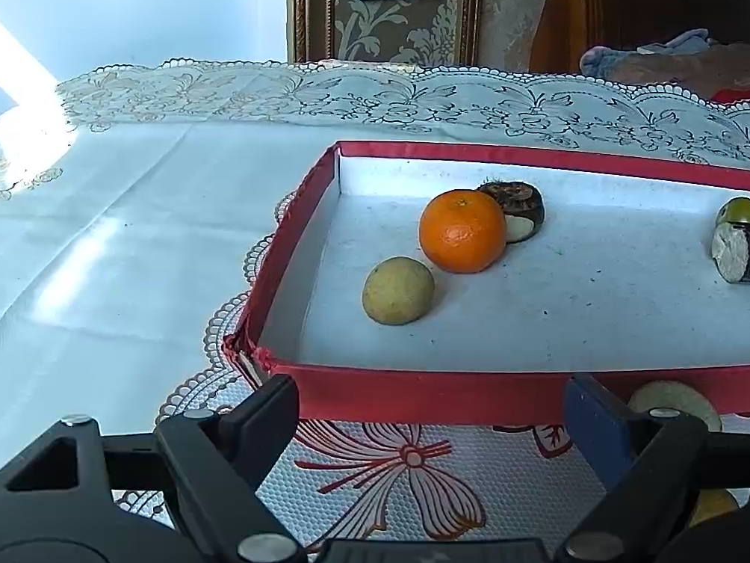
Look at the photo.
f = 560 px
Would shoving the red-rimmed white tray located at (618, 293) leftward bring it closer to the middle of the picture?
yes
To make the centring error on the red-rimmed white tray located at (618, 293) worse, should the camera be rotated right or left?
left
